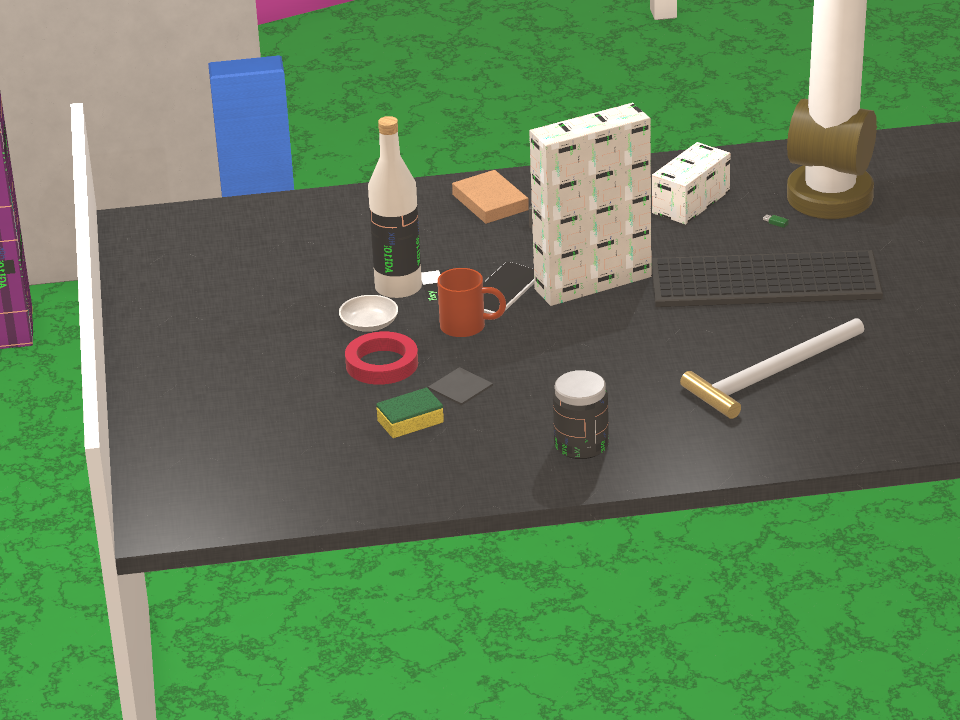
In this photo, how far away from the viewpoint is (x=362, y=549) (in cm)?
545.1

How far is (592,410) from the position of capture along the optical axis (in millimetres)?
4132

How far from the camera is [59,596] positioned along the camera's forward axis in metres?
5.366

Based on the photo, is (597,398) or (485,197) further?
(485,197)

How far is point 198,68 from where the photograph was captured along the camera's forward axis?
19.891ft

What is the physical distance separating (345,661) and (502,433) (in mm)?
1063

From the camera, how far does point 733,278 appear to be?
4549mm

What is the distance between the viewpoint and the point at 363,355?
4.433 meters

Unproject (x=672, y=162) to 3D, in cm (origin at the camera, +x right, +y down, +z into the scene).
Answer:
(32.0, -32.8, 475.0)

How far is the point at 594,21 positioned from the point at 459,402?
310.6cm

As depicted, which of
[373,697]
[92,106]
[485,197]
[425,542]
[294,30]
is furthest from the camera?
[294,30]

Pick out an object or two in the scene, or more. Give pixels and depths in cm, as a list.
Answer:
- box [490,196]: 478.0 cm
- bottle [394,219]: 449.2 cm

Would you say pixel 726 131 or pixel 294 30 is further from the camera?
pixel 294 30

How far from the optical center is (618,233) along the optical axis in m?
4.520

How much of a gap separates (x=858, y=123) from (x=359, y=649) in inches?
53.30

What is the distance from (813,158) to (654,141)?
80.81 inches

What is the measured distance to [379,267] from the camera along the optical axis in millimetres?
4553

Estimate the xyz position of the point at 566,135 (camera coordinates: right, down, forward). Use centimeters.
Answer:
(13.3, -34.5, 439.6)
